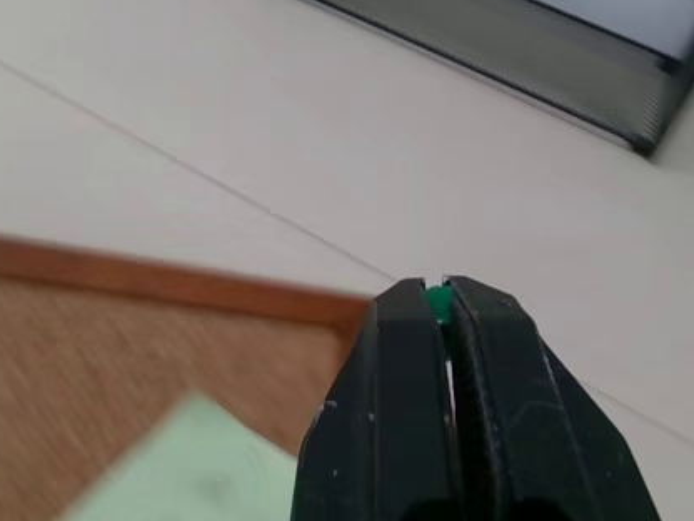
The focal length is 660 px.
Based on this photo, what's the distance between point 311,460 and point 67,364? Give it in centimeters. approximately 15.1 centimeters
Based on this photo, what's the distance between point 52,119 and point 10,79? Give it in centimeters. approximately 3.9 centimeters
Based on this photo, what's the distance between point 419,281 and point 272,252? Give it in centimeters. approximately 16.9 centimeters
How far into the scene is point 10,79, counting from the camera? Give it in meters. approximately 0.312 meters
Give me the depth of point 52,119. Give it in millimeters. approximately 295 millimeters
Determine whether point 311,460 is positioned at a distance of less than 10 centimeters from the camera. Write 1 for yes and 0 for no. 1
